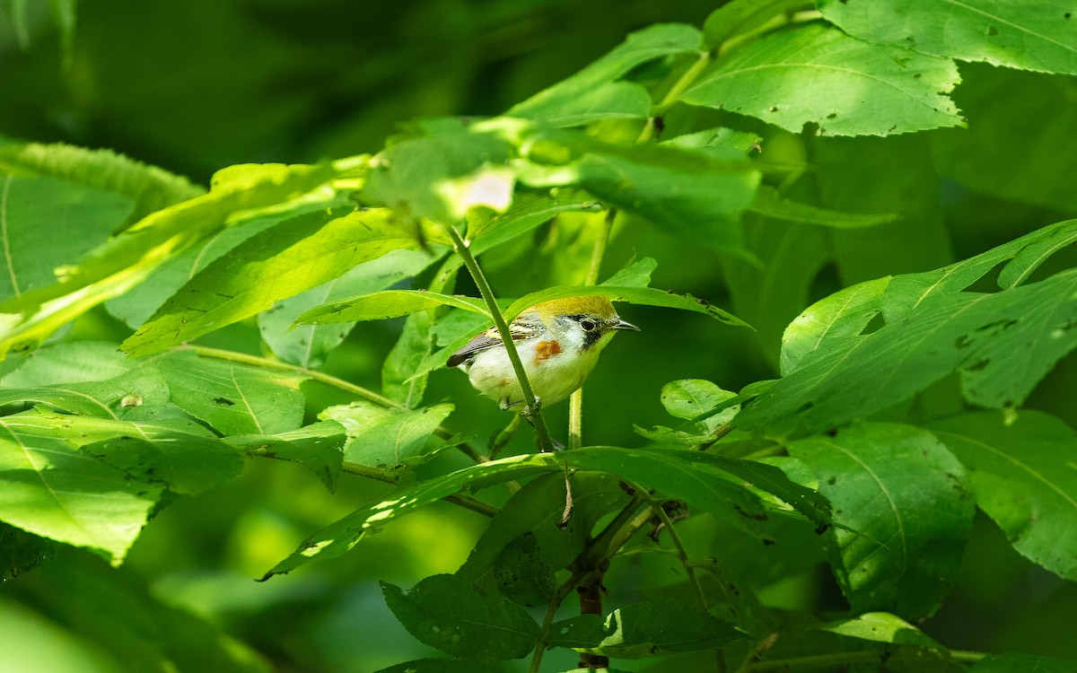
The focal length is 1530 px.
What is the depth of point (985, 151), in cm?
80.4
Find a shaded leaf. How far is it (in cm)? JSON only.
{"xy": [830, 84], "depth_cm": 64.2}
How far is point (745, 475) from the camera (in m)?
0.517
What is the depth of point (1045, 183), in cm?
80.0
